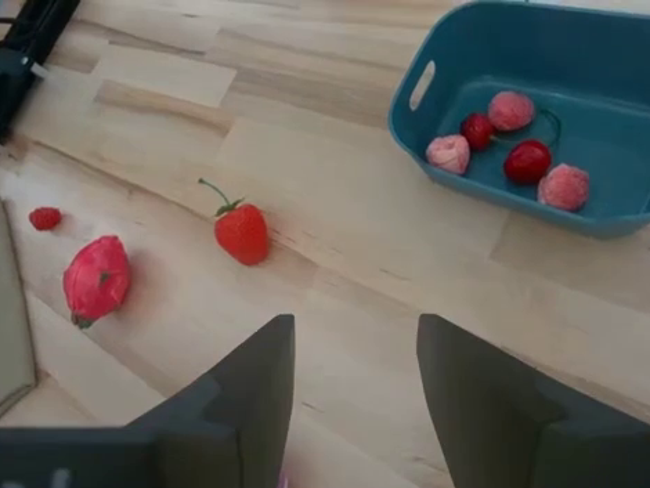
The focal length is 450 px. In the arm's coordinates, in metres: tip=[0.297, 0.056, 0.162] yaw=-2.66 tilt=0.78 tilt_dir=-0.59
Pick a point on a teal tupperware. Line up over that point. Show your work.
Teal tupperware: at (642, 78)
Where the gripper would land: (468, 367)
Gap right in the image ≈ 0.109 m
Gap up in the image ≈ 0.151 m
Image right, in the arm's axes = (cos(yaw), sin(yaw)) = (cos(-2.66), sin(-2.66)) = (-0.886, -0.463)
Image up, in the arm's axes = (-sin(yaw), cos(yaw)) = (0.463, -0.886)
Move = gap right · image right + gap up · image up = 0.109 · (-0.886, -0.463) + 0.151 · (0.463, -0.886) = (-0.027, -0.184) m
New position = tip + move = (0.297, 0.056) + (-0.027, -0.184) = (0.270, -0.128) m
Distance to move = √((-0.027)² + (-0.184)²) = 0.186 m
Lined up before the move (within 0.02 m)? 0.186 ≥ 0.02, so no
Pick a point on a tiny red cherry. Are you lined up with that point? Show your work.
Tiny red cherry: at (479, 130)
Where the gripper would land: (468, 367)
Gap right in the image ≈ 0.022 m
Gap up in the image ≈ 0.141 m
Image right, in the arm's axes = (cos(yaw), sin(yaw)) = (cos(-2.66), sin(-2.66)) = (-0.886, -0.463)
Image up, in the arm's axes = (-sin(yaw), cos(yaw)) = (0.463, -0.886)
Move = gap right · image right + gap up · image up = 0.022 · (-0.886, -0.463) + 0.141 · (0.463, -0.886) = (0.046, -0.135) m
New position = tip + move = (0.297, 0.056) + (0.046, -0.135) = (0.343, -0.079) m
Distance to move = √(0.046² + (-0.135)²) = 0.143 m
Lined up (within 0.02 m)? 0.143 ≥ 0.02, so no
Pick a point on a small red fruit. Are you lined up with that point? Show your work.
Small red fruit: at (527, 163)
Where the gripper would land: (468, 367)
Gap right in the image ≈ 0.046 m
Gap up in the image ≈ 0.111 m
Image right, in the arm's axes = (cos(yaw), sin(yaw)) = (cos(-2.66), sin(-2.66)) = (-0.886, -0.463)
Image up, in the arm's axes = (-sin(yaw), cos(yaw)) = (0.463, -0.886)
Move = gap right · image right + gap up · image up = 0.046 · (-0.886, -0.463) + 0.111 · (0.463, -0.886) = (0.011, -0.120) m
New position = tip + move = (0.297, 0.056) + (0.011, -0.120) = (0.308, -0.064) m
Distance to move = √(0.011² + (-0.120)²) = 0.121 m
Lined up (within 0.02 m)? 0.121 ≥ 0.02, so no
